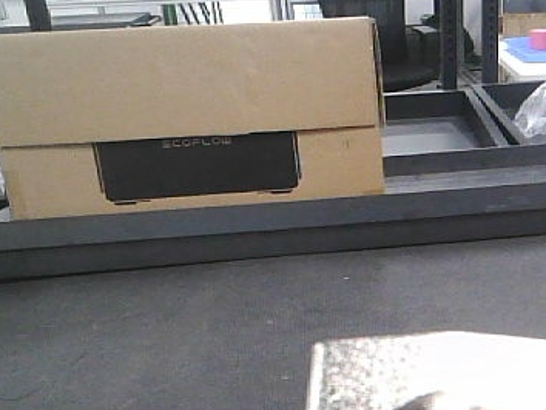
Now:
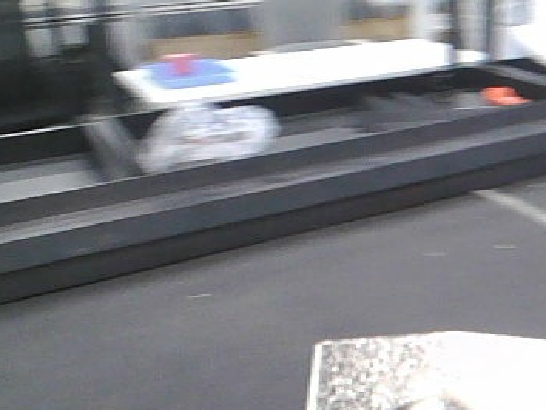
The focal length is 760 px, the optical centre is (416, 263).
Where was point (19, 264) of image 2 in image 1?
[447, 213]
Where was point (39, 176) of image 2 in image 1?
[421, 134]
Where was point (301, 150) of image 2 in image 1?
out of view
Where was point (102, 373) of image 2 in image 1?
[521, 323]
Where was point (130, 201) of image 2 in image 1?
[523, 167]
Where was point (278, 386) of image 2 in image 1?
out of view
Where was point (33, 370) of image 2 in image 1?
[461, 308]
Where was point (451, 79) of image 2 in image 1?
out of view
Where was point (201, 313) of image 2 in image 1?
out of view
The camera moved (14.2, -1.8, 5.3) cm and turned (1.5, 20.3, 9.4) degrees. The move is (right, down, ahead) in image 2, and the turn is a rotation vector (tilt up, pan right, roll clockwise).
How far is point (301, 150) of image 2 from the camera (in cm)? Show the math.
Same point in image 1: out of view, so can't triangulate
Depth ≈ 125.9 cm
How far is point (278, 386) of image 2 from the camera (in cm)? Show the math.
Same point in image 1: out of view, so can't triangulate
Depth ≈ 72.8 cm
